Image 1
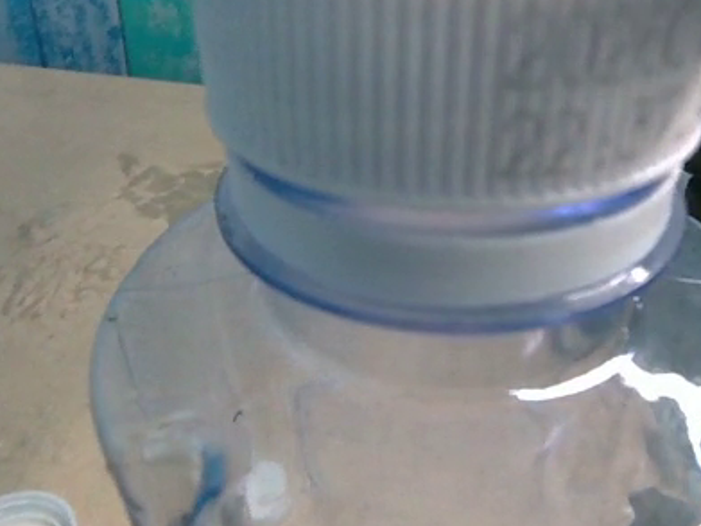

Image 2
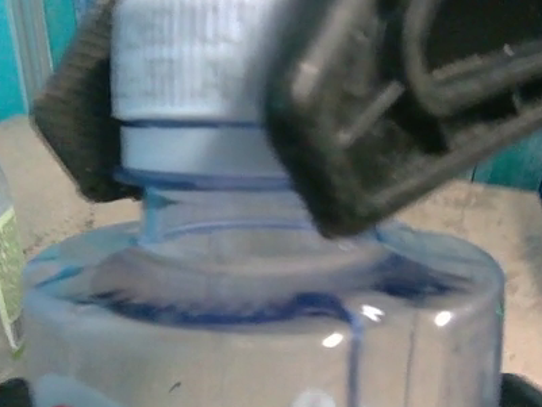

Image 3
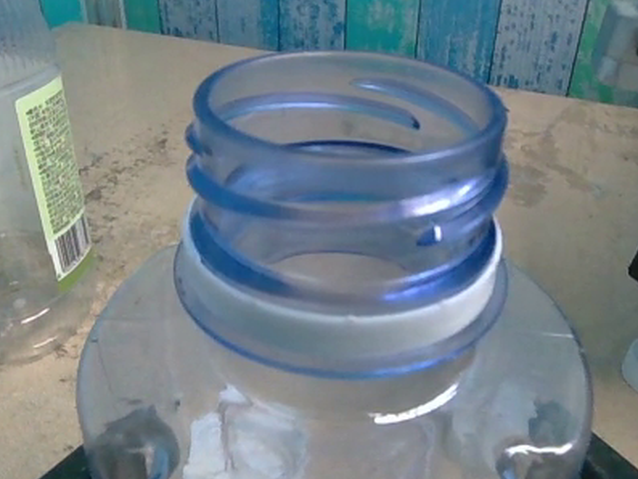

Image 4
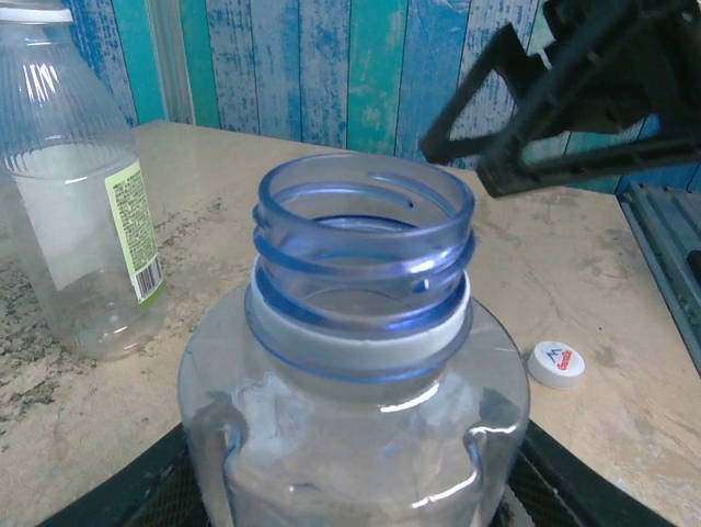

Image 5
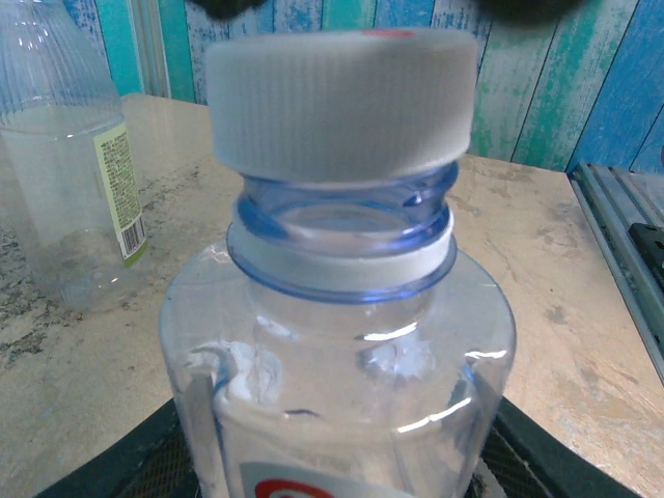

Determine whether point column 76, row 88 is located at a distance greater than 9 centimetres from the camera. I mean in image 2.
no
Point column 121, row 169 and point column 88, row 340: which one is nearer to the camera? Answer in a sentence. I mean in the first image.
Depth-wise, of point column 121, row 169 and point column 88, row 340, the nearer is point column 88, row 340.
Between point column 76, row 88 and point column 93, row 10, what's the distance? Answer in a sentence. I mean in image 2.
A string stretched from point column 76, row 88 to point column 93, row 10 would measure 1.0 centimetres.
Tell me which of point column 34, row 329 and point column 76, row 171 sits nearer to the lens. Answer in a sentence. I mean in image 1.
Between point column 34, row 329 and point column 76, row 171, the one closer to the camera is point column 34, row 329.
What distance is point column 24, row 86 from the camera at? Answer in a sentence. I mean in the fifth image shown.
The picture puts point column 24, row 86 at a depth of 18.8 centimetres.
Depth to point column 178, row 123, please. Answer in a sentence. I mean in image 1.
The picture puts point column 178, row 123 at a depth of 56.3 centimetres.
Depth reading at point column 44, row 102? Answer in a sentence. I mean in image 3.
Measured from the camera, point column 44, row 102 is 23.5 centimetres away.
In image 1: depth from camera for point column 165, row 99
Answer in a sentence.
The depth at point column 165, row 99 is 60.2 centimetres.
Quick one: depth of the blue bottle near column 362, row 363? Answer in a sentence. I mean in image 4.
Relative to the camera, the blue bottle near column 362, row 363 sits at a depth of 8.0 centimetres.
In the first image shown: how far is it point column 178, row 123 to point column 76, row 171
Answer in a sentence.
A string stretched from point column 178, row 123 to point column 76, row 171 would measure 10.1 centimetres.
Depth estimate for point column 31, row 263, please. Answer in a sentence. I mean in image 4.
Seen from the camera, point column 31, row 263 lies at a depth of 22.9 centimetres.
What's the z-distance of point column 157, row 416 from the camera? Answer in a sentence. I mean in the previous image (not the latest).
Measured from the camera, point column 157, row 416 is 23.4 centimetres away.
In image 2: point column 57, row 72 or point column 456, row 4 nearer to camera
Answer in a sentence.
Between point column 57, row 72 and point column 456, row 4, the one closer to the camera is point column 57, row 72.
